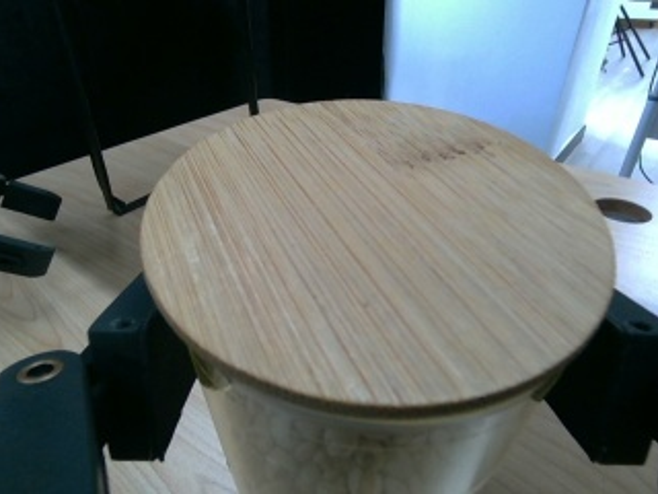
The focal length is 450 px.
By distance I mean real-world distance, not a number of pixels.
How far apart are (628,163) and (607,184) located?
1.451 m

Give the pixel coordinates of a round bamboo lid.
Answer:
(377, 248)

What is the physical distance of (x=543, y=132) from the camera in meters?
1.731

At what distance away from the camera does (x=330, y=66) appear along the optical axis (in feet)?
5.299

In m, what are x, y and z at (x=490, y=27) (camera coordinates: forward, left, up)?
(1.643, -0.590, 0.803)

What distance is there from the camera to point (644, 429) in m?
0.071

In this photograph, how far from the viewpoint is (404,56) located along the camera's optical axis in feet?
6.136

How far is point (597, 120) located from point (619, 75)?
49.92 inches

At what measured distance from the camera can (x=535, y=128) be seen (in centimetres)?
173.7

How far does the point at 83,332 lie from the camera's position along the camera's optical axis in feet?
0.959

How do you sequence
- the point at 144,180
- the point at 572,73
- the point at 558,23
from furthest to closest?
the point at 572,73, the point at 558,23, the point at 144,180

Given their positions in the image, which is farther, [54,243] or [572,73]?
[572,73]

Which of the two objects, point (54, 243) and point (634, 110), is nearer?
point (54, 243)

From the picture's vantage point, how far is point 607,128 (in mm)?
2449

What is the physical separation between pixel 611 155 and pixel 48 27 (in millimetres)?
2308

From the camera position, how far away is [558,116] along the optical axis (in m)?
1.691

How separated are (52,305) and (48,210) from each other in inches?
3.84

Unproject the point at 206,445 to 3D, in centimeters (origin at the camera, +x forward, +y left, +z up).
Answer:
(22.5, 6.2, -10.1)
